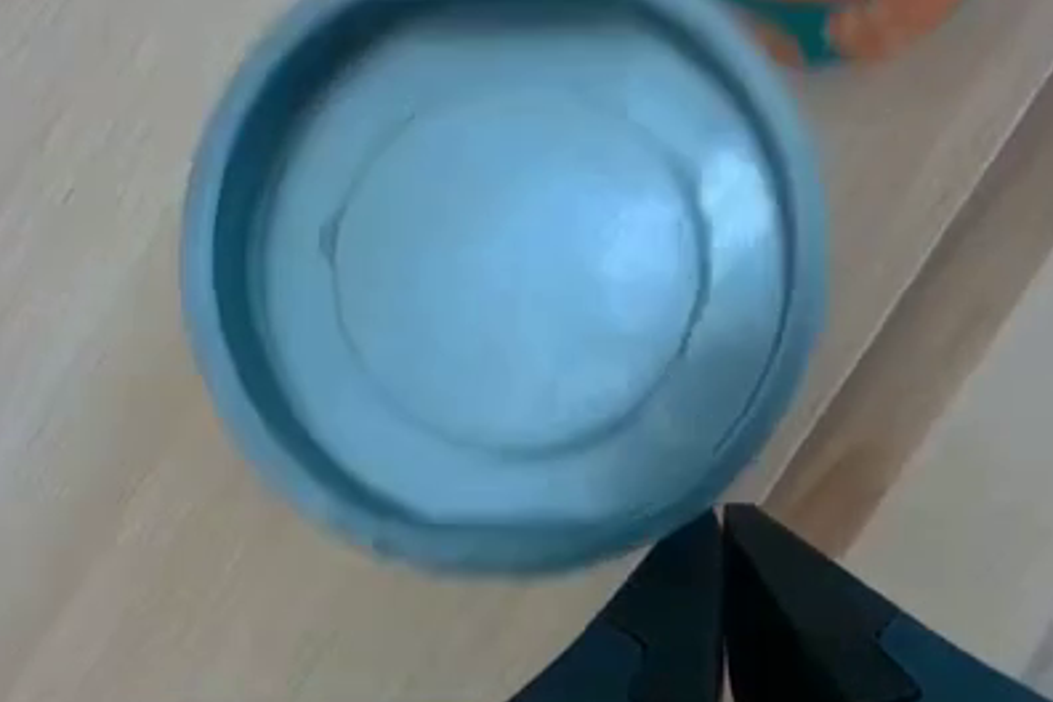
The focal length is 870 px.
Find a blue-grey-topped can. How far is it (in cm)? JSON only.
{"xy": [506, 200], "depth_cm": 8.8}
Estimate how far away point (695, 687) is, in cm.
6.2
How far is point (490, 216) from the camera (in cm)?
8.8
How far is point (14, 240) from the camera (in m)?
0.152
